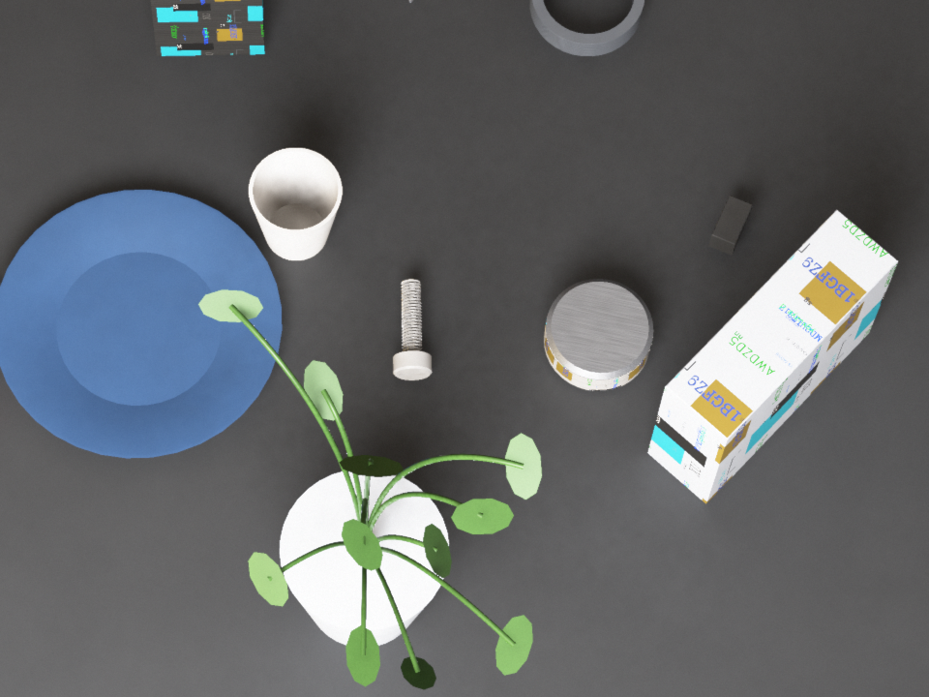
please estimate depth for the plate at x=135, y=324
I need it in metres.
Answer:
2.73 m
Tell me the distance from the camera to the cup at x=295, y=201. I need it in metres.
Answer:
2.77 m
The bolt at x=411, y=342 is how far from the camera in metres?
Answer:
2.71 m
